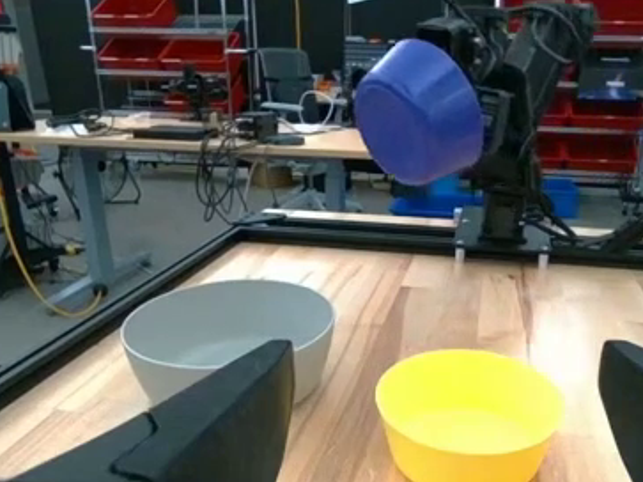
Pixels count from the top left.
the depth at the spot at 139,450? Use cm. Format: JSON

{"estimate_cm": 6.7}

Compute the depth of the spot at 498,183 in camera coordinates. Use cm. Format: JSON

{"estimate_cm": 71.3}

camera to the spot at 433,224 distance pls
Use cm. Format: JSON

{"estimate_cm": 85.5}

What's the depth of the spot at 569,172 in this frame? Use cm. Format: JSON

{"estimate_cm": 366.9}

